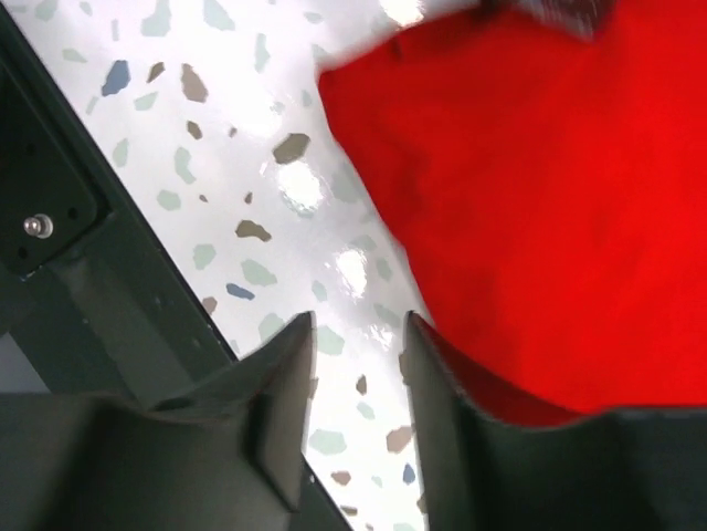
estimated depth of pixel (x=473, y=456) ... 2.3 in
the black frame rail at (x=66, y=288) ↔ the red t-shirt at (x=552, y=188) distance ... 10.3 in
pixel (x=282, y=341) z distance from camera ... 4.5 in
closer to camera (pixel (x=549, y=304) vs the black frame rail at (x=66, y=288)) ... Pixel (x=549, y=304)
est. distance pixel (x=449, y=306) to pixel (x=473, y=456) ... 6.1 in
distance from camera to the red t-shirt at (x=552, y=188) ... 7.5 in
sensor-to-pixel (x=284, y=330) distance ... 4.9 in
